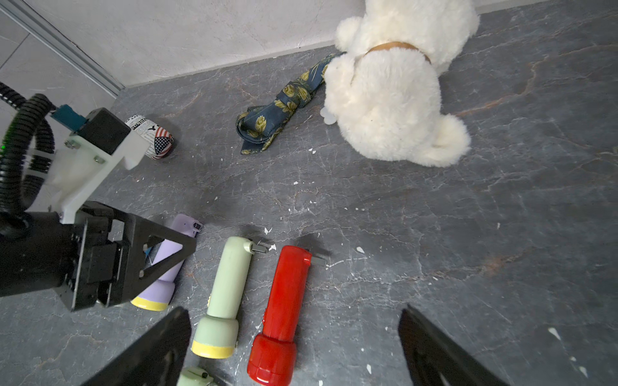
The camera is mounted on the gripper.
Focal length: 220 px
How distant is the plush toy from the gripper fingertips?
25 centimetres.
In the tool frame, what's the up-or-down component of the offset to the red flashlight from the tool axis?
13 centimetres down.
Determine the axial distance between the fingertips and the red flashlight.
6 centimetres.
